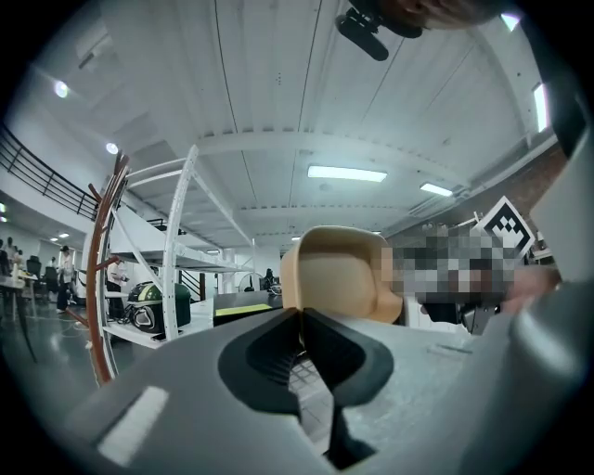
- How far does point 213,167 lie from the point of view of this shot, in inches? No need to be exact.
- 71in.
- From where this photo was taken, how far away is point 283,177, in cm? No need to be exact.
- 227cm.
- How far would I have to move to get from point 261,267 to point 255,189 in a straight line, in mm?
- 3159mm.
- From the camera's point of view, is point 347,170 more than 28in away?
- Yes.
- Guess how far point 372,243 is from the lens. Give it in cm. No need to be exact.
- 18cm.
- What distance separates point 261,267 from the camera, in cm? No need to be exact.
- 491cm.
